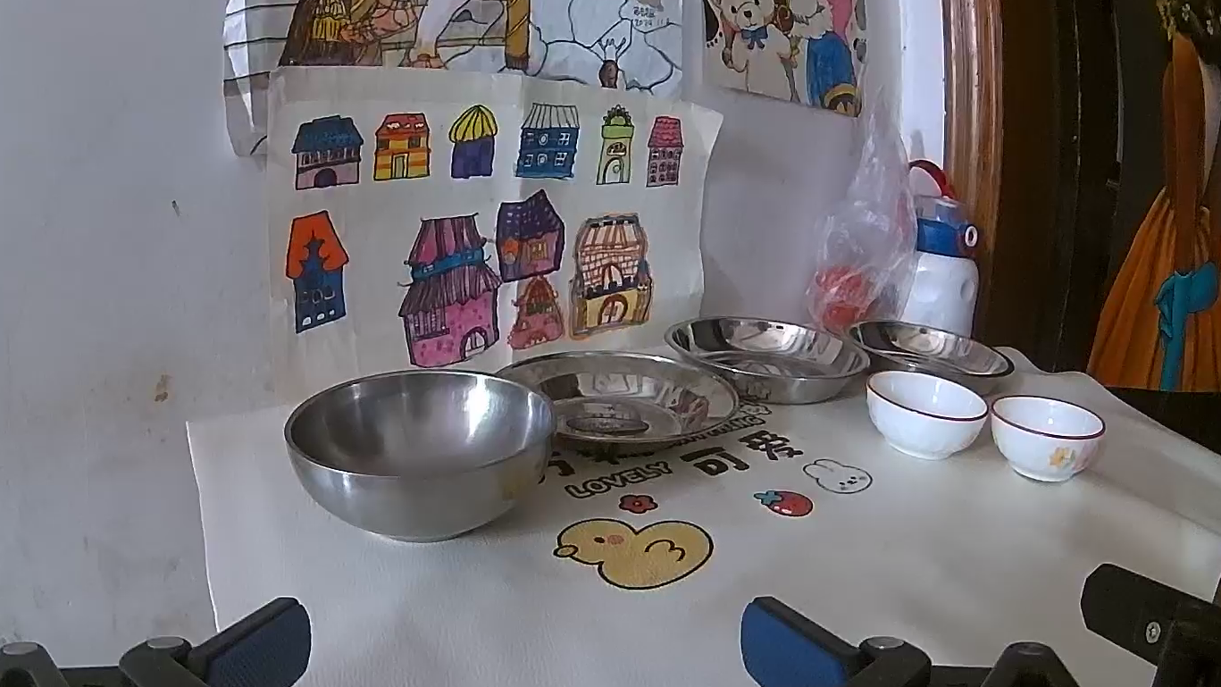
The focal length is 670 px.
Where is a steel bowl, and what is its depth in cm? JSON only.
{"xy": [419, 443], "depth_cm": 33.2}
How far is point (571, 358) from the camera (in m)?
0.47
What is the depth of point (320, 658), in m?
0.23
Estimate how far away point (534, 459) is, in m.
0.29
